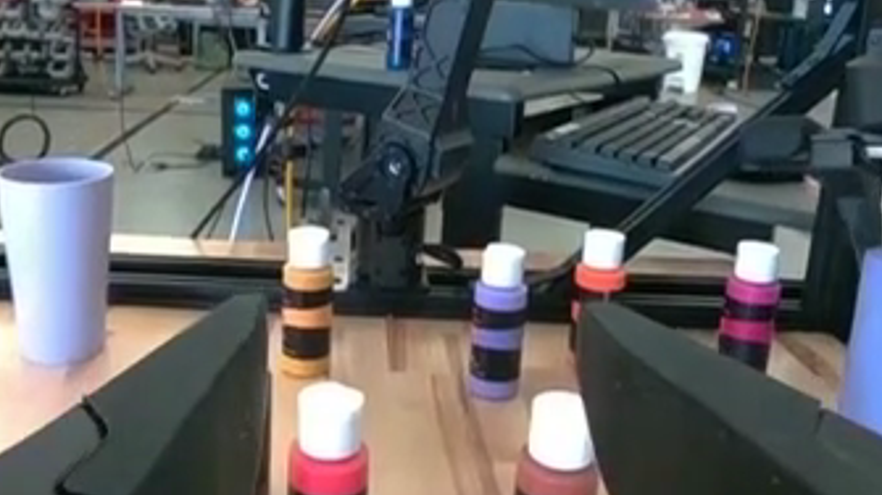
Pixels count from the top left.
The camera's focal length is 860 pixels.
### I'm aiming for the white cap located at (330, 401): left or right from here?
Left, as far as I can tell.

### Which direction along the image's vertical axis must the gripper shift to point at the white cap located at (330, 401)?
I'd say down.

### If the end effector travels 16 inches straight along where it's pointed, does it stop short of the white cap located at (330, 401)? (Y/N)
N.

